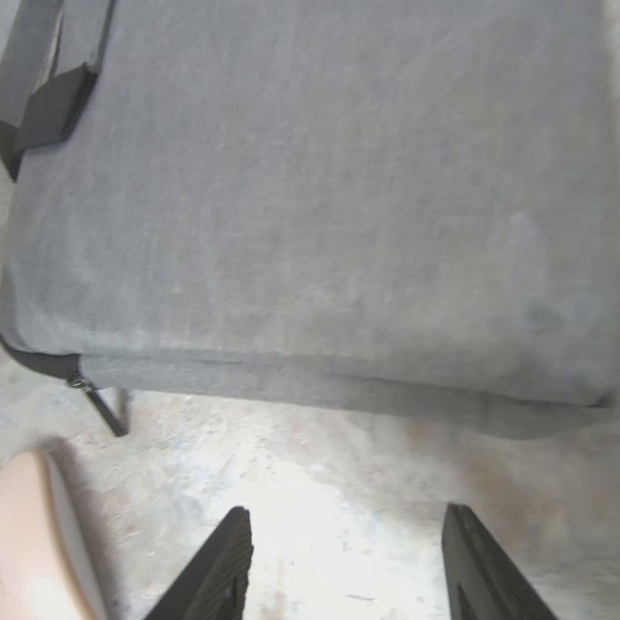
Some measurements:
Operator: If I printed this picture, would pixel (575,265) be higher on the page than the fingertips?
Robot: Yes
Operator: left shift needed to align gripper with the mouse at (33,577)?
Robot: Yes
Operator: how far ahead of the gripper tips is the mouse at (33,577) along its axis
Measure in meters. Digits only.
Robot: 0.035
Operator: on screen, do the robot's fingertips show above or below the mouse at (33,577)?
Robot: Above
